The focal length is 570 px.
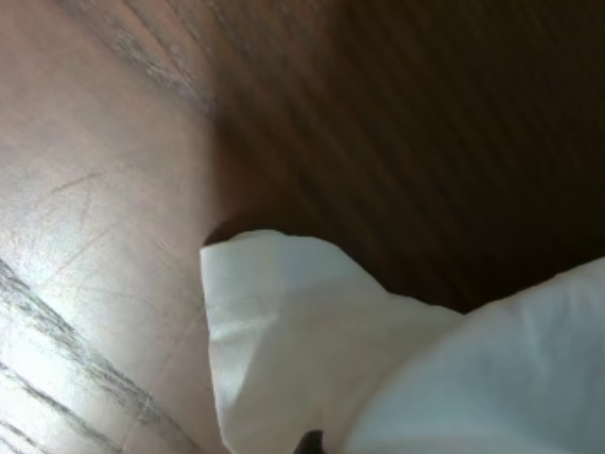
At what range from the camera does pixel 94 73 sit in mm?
141

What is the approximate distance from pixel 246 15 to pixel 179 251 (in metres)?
0.06

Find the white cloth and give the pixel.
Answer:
[552,380]

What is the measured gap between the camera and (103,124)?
14.4 cm

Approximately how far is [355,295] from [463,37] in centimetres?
7.5

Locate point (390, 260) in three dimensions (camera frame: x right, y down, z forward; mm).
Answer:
(26, 10, 164)

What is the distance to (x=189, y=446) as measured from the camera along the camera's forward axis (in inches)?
6.59

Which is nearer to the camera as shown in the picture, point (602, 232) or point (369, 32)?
point (369, 32)

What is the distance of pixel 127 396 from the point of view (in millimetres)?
161

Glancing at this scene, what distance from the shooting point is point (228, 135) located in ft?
0.49

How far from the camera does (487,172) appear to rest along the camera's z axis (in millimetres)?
163

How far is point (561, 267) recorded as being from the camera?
174 mm

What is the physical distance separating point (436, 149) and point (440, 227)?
0.074 ft

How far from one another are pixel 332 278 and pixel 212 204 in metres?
0.04

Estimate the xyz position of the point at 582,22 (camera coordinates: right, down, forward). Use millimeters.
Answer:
(78, -57, 157)

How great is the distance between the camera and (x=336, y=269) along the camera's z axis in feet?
0.52

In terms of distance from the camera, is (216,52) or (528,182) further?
(528,182)

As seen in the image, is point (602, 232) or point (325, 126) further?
point (602, 232)
